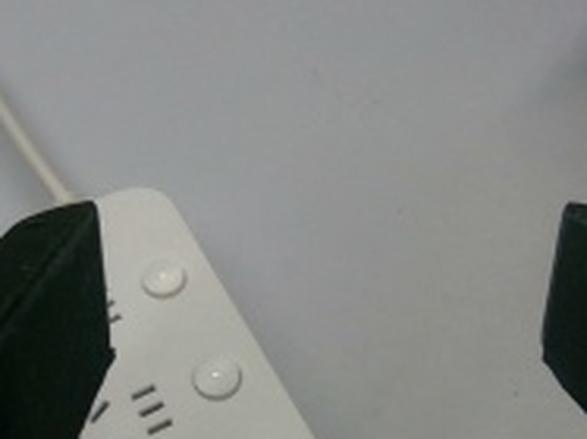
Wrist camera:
[request] Distance of the surface at 475,343 relative to the surface at 255,126?
[reply] It comes to 14.6 centimetres.
[request] Distance of the surface at 98,421 relative to the surface at 481,39?
[reply] It comes to 27.9 centimetres.
[request] Distance of the surface at 95,349 relative to the surface at 167,308?
[reply] It comes to 12.8 centimetres.
[request] Depth-wise, how much farther is the surface at 255,126 than the surface at 475,343?
[reply] Looks like 7.7 centimetres.
[request] Camera distance of the surface at 337,274?
[reply] I'd estimate 27.2 centimetres.
[request] What's the distance from my viewpoint to the surface at 95,349?
[reply] Depth: 9.8 centimetres.
[request] Estimate how far from the lens the surface at 481,39 is.
[reply] 36.9 centimetres, roughly.
